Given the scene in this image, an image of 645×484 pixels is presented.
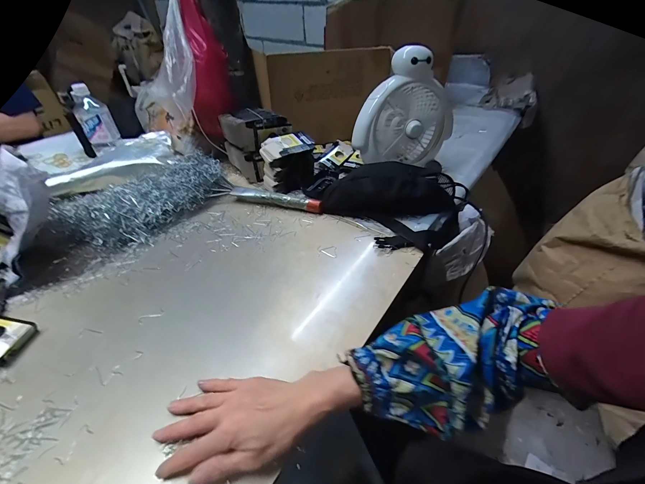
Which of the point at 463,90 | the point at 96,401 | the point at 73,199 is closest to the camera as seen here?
the point at 96,401

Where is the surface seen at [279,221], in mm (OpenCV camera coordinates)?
(-90, -43, 592)

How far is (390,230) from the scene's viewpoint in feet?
1.848

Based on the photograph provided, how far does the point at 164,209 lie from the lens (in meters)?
0.568

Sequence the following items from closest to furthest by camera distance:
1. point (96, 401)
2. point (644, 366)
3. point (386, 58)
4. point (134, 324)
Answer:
point (644, 366) → point (96, 401) → point (134, 324) → point (386, 58)

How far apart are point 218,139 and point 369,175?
1.398 feet

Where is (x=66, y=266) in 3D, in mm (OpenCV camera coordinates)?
(-453, 43, 503)

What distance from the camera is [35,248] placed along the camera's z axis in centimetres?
50.8

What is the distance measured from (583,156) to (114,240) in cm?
192.1

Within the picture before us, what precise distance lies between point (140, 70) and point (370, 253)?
103.23 inches

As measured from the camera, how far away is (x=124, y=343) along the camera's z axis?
39.0 centimetres

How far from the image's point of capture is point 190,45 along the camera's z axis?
61.1 centimetres

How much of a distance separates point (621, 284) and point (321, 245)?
0.745 m

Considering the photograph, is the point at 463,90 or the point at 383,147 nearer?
the point at 383,147

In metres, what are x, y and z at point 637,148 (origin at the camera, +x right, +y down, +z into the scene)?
(1.553, -0.460, 1.398)

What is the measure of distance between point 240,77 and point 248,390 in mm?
683

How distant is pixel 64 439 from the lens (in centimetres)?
30.6

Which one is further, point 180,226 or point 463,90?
point 463,90

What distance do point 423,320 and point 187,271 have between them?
388 millimetres

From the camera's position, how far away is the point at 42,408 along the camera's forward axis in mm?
327

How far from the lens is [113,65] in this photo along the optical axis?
2047mm

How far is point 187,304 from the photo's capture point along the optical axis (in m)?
0.435

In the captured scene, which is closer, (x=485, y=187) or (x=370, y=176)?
(x=370, y=176)
